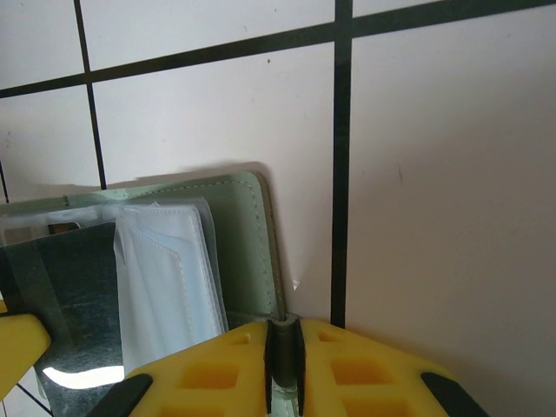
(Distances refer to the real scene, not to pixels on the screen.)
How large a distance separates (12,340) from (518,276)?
6.28 inches

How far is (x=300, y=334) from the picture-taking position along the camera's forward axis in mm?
81

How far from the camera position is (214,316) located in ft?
0.309

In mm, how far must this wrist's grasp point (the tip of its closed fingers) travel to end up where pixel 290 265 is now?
20

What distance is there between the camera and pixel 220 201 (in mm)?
98

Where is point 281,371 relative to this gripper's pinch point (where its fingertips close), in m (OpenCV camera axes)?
(-0.001, 0.010, 0.002)

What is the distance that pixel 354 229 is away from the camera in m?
0.080

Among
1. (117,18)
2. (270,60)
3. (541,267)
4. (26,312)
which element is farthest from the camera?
(26,312)

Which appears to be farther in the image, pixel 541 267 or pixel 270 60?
pixel 270 60

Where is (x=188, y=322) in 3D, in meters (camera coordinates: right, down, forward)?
(-0.027, 0.033, 0.102)

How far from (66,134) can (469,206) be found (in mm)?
149

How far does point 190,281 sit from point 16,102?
137 millimetres

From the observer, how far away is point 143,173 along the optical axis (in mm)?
118

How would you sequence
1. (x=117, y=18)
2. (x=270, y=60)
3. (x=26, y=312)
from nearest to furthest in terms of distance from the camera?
(x=270, y=60)
(x=117, y=18)
(x=26, y=312)

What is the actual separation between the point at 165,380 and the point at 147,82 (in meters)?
0.088

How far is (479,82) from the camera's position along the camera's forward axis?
60 millimetres

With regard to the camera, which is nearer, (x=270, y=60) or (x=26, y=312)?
(x=270, y=60)

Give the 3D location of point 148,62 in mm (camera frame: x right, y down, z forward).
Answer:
(-40, -46, 106)

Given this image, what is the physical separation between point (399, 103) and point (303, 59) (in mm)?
24

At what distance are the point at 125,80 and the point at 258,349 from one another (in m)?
0.096

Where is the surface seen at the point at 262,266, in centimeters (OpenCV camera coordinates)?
(-0.4, 1.5, 9.4)

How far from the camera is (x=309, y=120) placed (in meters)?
0.080

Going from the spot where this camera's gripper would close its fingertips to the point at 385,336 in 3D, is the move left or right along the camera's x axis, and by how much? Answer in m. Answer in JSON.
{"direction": "right", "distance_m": 0.023}

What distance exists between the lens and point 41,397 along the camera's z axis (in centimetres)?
23.1

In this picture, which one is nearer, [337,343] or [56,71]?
[337,343]

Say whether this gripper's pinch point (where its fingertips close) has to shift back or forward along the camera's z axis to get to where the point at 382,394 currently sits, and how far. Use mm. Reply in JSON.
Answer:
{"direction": "back", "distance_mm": 35}

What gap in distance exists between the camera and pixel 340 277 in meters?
0.084
